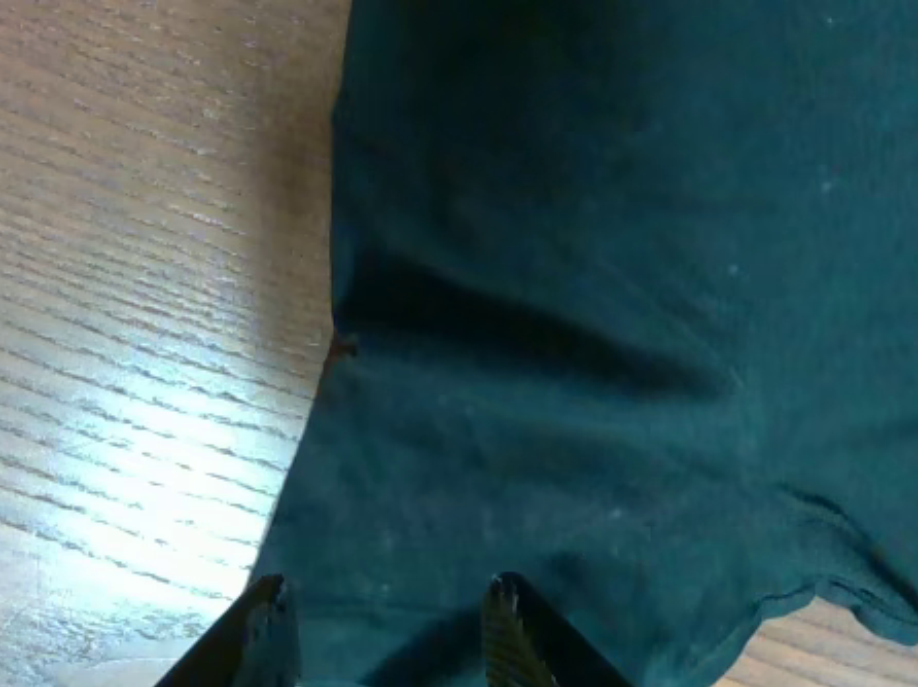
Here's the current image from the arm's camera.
> In which lateral direction, left or right, does the fabric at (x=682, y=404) sit relative to the gripper?
Right
> How much approach distance remains between the fingertips and the fabric? No need to be exact.
Around 86 millimetres
